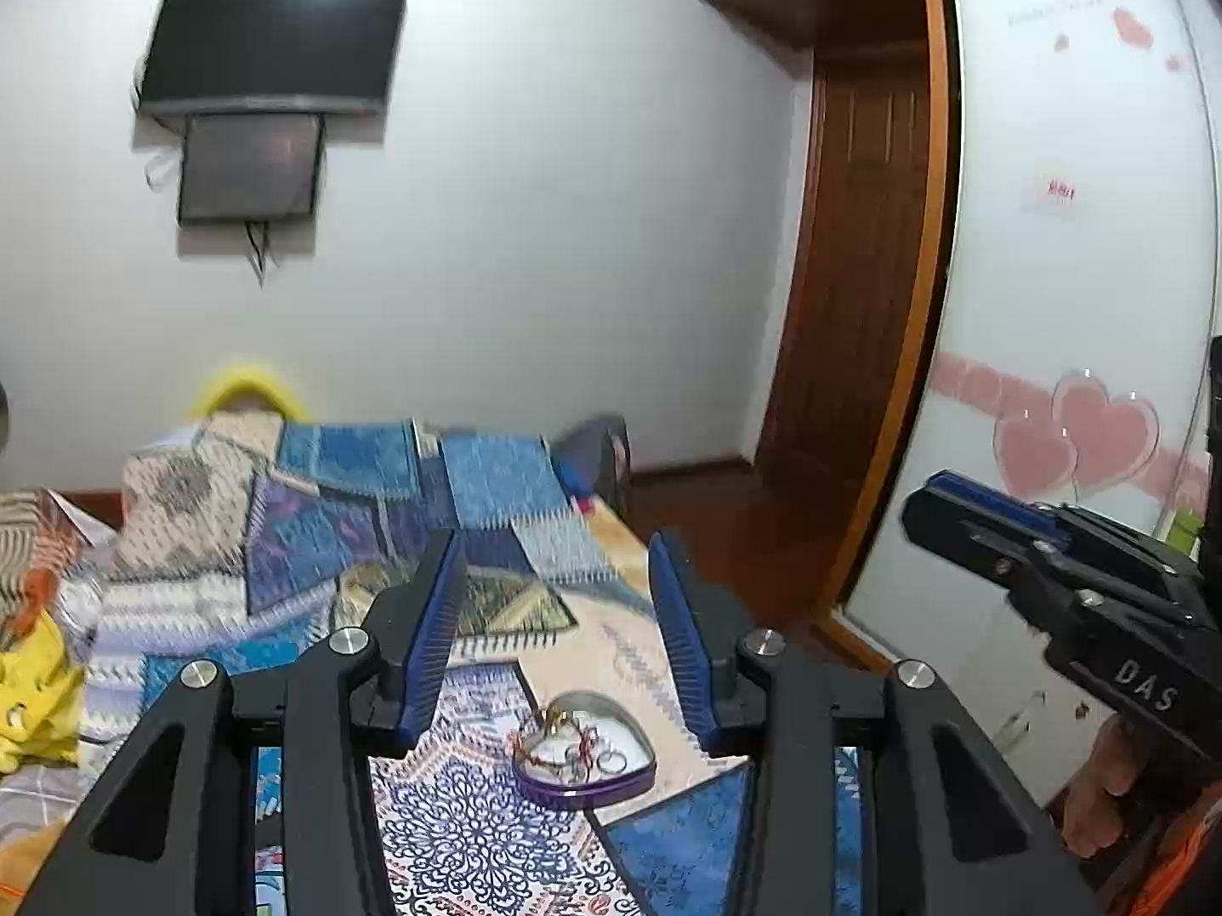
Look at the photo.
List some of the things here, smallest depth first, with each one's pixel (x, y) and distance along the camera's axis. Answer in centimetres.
purple heart-shaped box: [621, 736], 33.9 cm
small black monitor: [253, 167], 108.7 cm
brown wooden door: [856, 256], 176.6 cm

